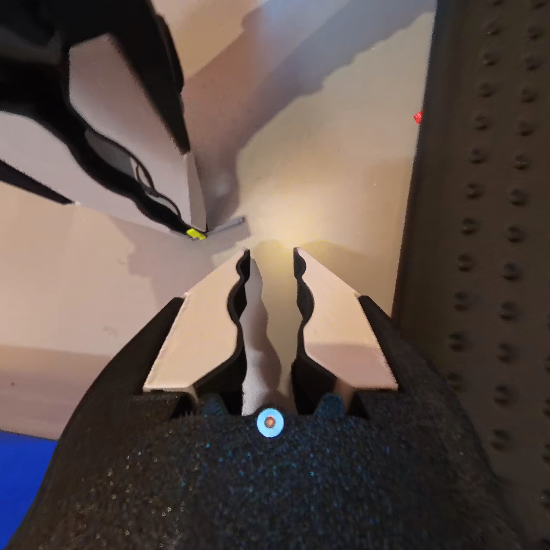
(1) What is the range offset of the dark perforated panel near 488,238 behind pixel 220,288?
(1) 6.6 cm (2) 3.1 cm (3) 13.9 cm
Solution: 2
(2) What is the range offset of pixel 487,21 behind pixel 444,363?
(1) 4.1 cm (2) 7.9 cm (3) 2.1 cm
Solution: 3
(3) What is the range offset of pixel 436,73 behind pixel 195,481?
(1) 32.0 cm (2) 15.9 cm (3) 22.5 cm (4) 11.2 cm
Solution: 4
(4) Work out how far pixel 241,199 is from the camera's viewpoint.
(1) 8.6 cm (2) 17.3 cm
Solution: 2
